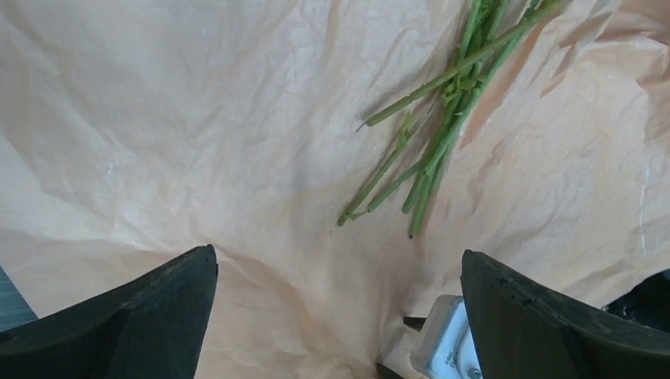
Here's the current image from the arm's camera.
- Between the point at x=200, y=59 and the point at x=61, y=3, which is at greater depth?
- the point at x=200, y=59
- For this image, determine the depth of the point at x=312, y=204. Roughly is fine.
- 301 millimeters, roughly.
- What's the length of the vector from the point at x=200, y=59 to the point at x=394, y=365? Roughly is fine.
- 270 millimeters
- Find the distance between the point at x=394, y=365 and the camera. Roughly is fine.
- It's about 358 millimeters away.
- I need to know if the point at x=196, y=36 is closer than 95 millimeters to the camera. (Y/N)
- N
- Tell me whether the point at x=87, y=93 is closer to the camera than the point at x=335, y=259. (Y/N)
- Y
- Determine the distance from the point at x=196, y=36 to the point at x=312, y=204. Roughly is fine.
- Around 125 millimeters.
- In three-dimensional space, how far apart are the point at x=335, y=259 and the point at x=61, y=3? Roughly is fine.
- Best guess: 219 millimeters.
